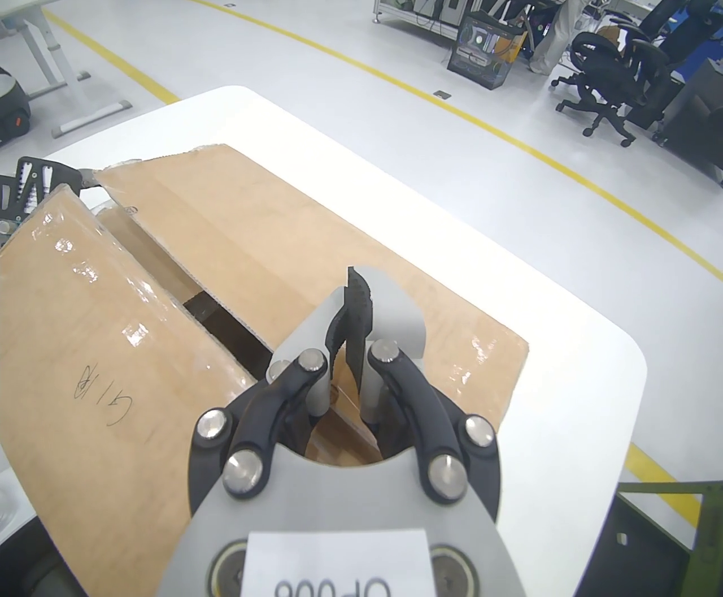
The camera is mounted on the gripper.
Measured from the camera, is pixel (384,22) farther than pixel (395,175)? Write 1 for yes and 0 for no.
1

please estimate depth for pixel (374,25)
2.61 meters

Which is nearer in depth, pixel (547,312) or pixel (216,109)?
Pixel (547,312)

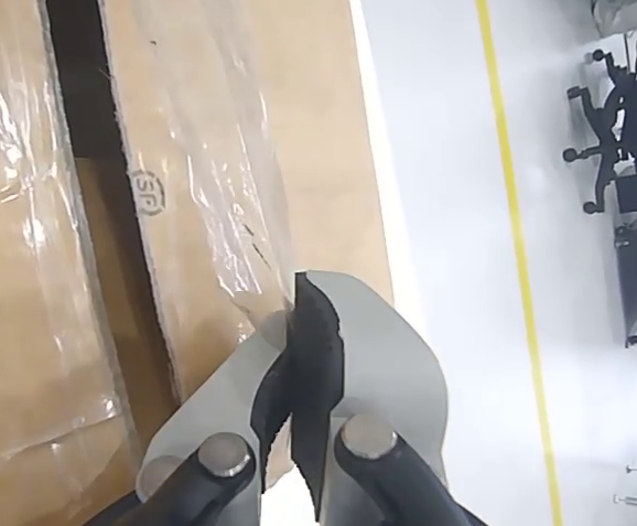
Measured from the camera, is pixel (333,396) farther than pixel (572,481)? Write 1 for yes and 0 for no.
0

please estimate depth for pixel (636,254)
3.22 meters

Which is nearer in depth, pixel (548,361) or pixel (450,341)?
Pixel (450,341)

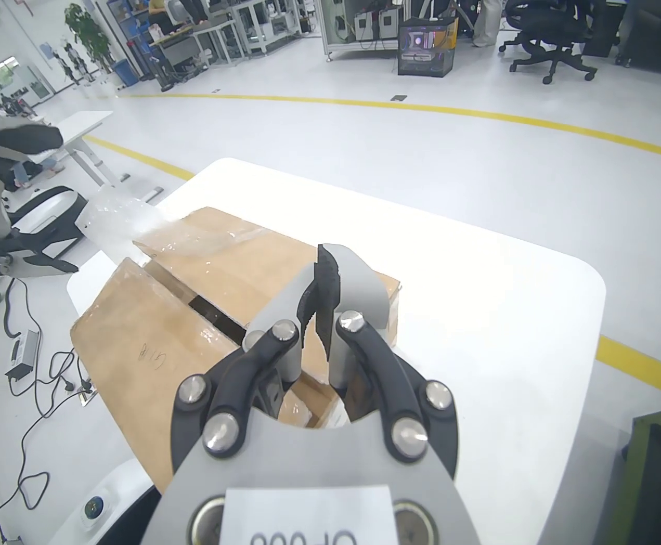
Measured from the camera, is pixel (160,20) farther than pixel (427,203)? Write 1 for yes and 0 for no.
1

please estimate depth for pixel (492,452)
0.27 meters

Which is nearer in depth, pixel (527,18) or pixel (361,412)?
Pixel (361,412)

